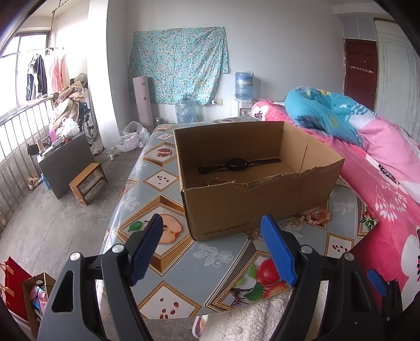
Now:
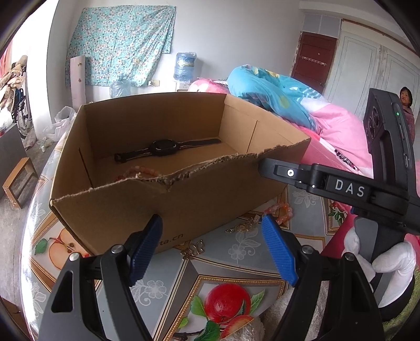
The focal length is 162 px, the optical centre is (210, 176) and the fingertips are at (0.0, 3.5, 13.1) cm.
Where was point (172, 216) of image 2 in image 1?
[245, 209]
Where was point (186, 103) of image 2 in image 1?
[253, 130]
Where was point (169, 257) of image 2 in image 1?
[238, 237]
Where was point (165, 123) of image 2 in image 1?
[238, 146]
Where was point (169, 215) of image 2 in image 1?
[244, 208]
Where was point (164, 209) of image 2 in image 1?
[242, 204]
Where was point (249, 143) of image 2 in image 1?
[302, 162]
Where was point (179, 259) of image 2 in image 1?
[244, 239]
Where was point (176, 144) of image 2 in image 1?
[246, 162]
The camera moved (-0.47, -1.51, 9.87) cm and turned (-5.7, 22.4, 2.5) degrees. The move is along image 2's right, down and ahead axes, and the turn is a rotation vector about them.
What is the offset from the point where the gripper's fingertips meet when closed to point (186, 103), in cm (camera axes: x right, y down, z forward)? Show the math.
In image 1: (253, 130)
Lens distortion: too large to triangulate
Depth ≈ 29.5 cm
Right of the camera ≈ -4.7 cm
Down from the camera ≈ -14.6 cm
Offset = (right, down, depth) - fingertips = (-4.7, -14.6, 29.5) - (0.0, 3.5, 13.1) = (-4.7, -18.1, 16.4) cm
Between the fingers? no
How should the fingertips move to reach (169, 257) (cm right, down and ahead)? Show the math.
In image 1: (238, 237)
Lens distortion: too large to triangulate
Depth ≈ 16.0 cm
Right of the camera ≈ -4.5 cm
Down from the camera ≈ 9.0 cm
Offset = (right, down, depth) - fingertips = (-4.5, 9.0, 16.0) - (0.0, 3.5, 13.1) = (-4.5, 5.5, 2.9) cm
Between the fingers? no
